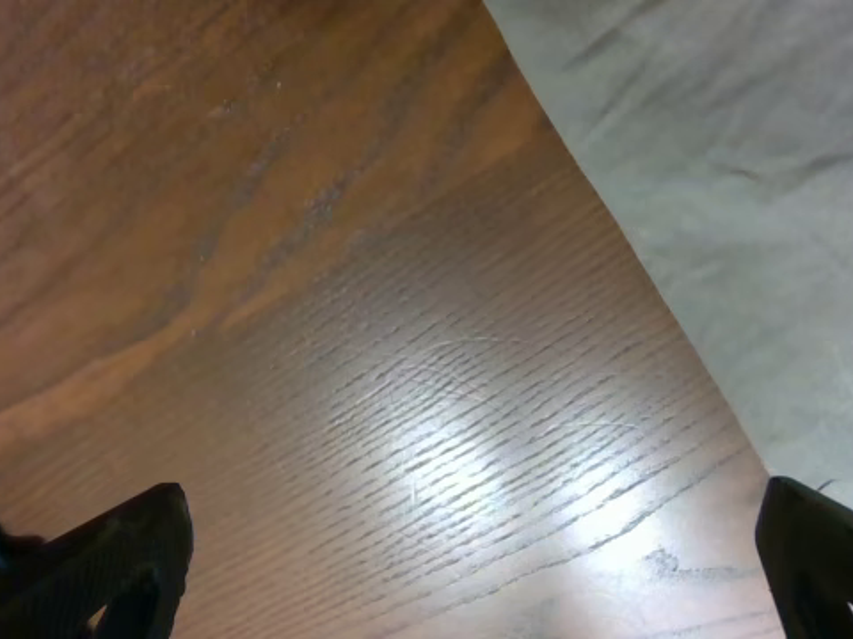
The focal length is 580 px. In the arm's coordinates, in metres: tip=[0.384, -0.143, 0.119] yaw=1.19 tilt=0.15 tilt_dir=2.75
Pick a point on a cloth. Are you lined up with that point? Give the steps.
Cloth: at (804, 134)
Where the gripper would land: (470, 316)
Gap right in the picture ≈ 0.112 m
Gap up in the picture ≈ 0.067 m
Picture right, in the arm's axes = (cos(yaw), sin(yaw)) = (cos(1.19), sin(1.19)) = (0.372, 0.928)
Picture up, in the arm's axes = (-sin(yaw), cos(yaw)) = (-0.928, 0.372)
Move = gap right * picture right + gap up * picture up = 0.112 * (0.372, 0.928) + 0.067 * (-0.928, 0.372) = (-0.021, 0.129) m
Target = tip + move = (0.384, -0.143) + (-0.021, 0.129) = (0.363, -0.014) m
Length of the move = sqrt((-0.021)^2 + 0.129^2) = 0.131 m
Lined up (within 0.02 m)? 0.131 >= 0.02, so no
